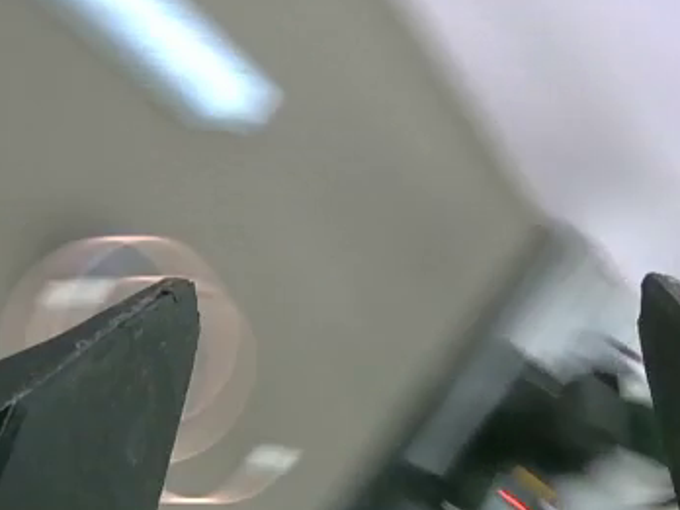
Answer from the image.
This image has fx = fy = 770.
measured depth of pixel (296, 75) - 25.2 inches.
measured depth of pixel (323, 42) - 26.3 inches.
measured depth of pixel (231, 311) - 21.3 inches.
measured depth of pixel (206, 266) - 21.2 inches.
measured depth of pixel (337, 407) - 22.6 inches.
measured depth of pixel (581, 212) - 34.3 inches.
pixel (206, 266) distance from pixel (337, 407) - 5.6 inches.
distance camera to pixel (637, 264) - 34.0 inches.
